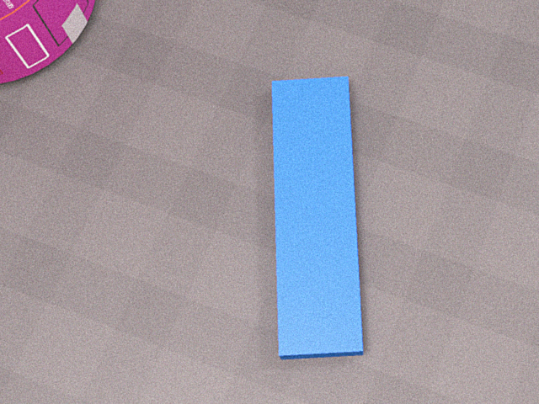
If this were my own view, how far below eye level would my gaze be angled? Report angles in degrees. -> 69°
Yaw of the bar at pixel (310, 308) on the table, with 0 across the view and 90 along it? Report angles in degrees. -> 89°
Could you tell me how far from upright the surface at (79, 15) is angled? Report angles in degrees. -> 0°
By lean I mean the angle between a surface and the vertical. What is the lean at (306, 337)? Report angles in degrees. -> 90°
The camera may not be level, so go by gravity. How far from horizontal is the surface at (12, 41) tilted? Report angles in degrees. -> 90°
